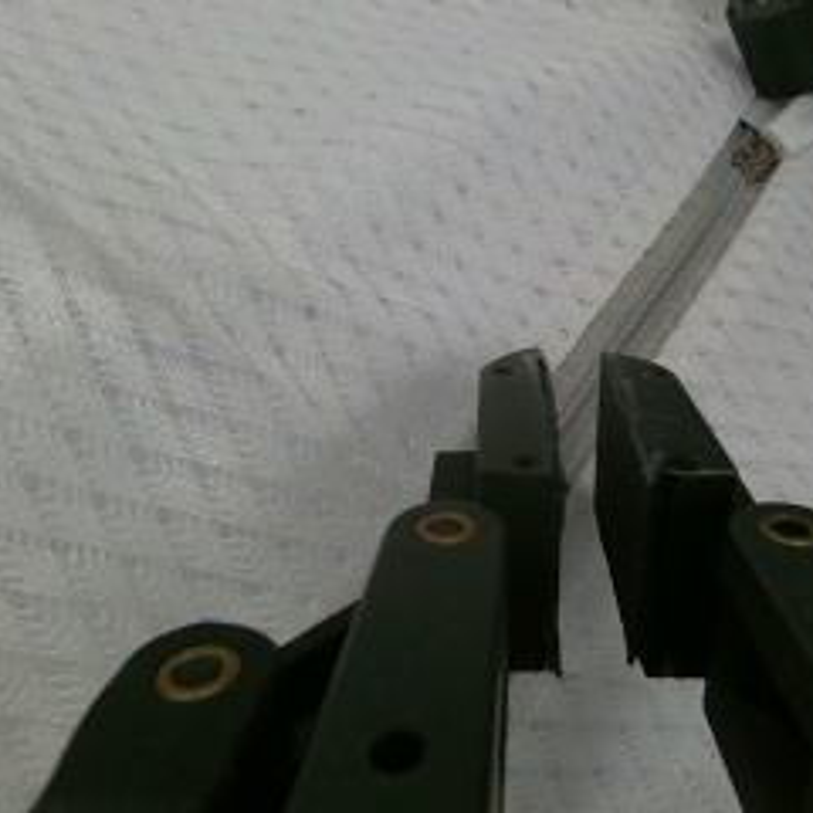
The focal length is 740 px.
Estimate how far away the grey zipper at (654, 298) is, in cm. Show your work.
Physical size ≈ 1.1 cm
Edges: (626, 280), (679, 315)
Size in the image = sqrt((679 - 626)^2 + (315 - 280)^2) = 64 px
Distance from the camera = focal length * physical size / size in the image = 740 * 1.1 / 64 = 12.7 cm
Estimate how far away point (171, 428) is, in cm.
9.8
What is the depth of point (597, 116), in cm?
14.2
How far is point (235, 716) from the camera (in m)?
0.051
